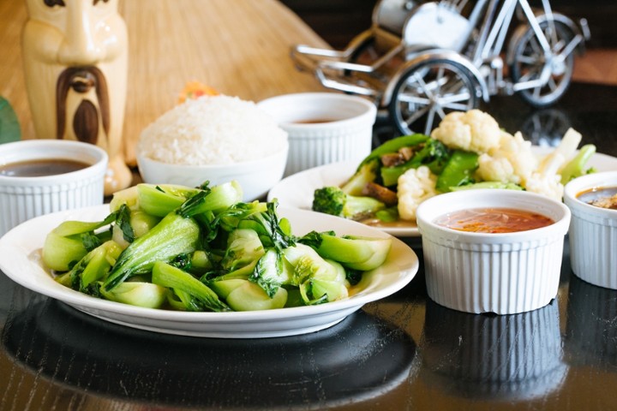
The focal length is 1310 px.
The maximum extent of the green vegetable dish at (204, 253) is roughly 7.7 in.
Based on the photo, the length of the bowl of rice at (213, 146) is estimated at 4.3 in.
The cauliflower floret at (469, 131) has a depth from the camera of 35.5 in.
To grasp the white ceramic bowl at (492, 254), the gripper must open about 3.2 in.
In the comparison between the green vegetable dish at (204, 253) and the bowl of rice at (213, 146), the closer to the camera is the green vegetable dish.
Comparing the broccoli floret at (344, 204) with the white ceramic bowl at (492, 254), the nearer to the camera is the white ceramic bowl.
